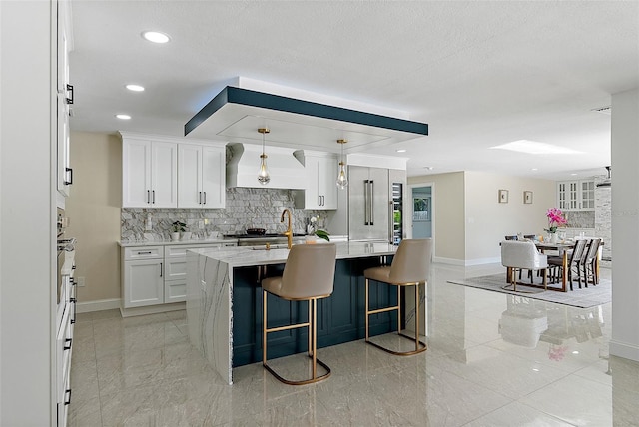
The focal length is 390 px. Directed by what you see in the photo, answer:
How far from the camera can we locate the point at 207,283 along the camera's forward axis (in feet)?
11.4

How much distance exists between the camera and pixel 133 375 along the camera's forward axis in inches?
126

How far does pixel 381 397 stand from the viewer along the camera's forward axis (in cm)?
275

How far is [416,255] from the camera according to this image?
3.61 meters

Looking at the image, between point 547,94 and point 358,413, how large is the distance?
329cm

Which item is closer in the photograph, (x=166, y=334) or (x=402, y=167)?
(x=166, y=334)

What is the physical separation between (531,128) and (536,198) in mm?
7566

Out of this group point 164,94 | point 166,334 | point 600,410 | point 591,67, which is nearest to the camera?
point 600,410

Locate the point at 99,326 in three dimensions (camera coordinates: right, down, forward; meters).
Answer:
(-2.59, 1.33, 4.63)

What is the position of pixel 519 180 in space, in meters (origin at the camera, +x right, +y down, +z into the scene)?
(5.68, -0.95, 11.17)

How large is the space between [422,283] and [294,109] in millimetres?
2171

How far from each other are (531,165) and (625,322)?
5853 mm

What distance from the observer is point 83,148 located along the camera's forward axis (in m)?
5.32

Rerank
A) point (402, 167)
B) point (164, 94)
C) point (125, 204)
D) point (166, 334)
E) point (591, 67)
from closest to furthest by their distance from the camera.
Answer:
point (591, 67)
point (164, 94)
point (166, 334)
point (125, 204)
point (402, 167)

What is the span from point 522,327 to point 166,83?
4504mm

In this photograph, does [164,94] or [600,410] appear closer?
[600,410]

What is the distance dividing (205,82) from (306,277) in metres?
1.86

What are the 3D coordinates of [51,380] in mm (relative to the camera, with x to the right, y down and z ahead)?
(-975, 608, 1433)

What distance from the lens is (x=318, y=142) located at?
4.75m

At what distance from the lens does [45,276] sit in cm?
141

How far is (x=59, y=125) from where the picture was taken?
1.67 metres

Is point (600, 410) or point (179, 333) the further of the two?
point (179, 333)

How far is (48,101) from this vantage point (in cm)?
142
